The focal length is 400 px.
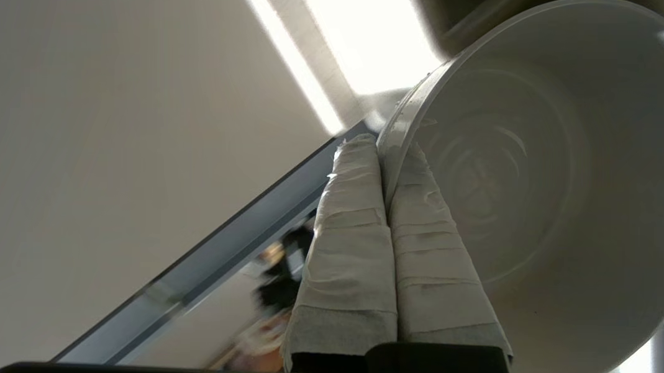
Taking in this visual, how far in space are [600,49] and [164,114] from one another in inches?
14.37

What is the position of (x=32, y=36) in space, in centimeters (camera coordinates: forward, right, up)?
(32.3, -24.5, 12.3)

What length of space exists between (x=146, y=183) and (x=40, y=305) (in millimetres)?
162

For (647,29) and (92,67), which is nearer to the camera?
(647,29)

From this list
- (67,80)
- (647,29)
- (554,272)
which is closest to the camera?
(647,29)

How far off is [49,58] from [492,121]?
0.358 meters

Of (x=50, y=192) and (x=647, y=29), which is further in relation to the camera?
(x=50, y=192)

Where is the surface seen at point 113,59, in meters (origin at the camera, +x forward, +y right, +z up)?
(0.356, -0.196, 0.115)

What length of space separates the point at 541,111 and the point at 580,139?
23mm

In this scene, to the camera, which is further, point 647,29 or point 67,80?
point 67,80

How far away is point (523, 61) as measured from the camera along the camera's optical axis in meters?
0.149

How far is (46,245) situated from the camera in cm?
38.1

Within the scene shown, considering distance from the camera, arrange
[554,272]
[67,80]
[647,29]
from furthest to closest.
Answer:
[67,80] > [554,272] > [647,29]

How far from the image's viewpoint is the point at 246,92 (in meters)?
0.436

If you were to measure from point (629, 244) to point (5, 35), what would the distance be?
17.21 inches

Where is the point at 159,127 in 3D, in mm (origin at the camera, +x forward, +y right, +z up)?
(393, -170, 59)

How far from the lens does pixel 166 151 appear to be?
0.404m

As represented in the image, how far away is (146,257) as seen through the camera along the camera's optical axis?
437 millimetres

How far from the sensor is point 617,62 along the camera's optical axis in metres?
0.139

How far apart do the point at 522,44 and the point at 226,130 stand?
343 millimetres

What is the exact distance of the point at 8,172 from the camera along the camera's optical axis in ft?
1.138

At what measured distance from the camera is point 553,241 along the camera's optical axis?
0.177 meters

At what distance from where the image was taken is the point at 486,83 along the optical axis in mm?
155
